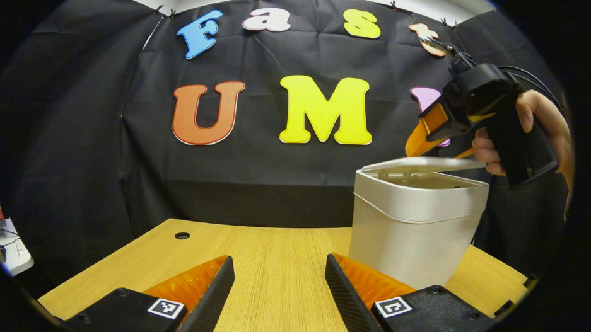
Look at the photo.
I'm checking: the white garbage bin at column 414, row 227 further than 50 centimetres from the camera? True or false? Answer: False.
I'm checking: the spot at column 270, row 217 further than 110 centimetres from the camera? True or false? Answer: False.
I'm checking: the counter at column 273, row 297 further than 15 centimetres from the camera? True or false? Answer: True.
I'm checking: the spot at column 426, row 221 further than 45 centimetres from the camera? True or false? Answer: False.
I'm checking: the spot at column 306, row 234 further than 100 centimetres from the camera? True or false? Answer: False.
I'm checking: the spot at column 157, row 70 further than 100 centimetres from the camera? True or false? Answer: False.
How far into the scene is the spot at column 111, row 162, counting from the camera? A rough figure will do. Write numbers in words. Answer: Fifty-two centimetres.
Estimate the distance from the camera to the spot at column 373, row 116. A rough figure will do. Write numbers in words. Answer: Sixty-six centimetres.
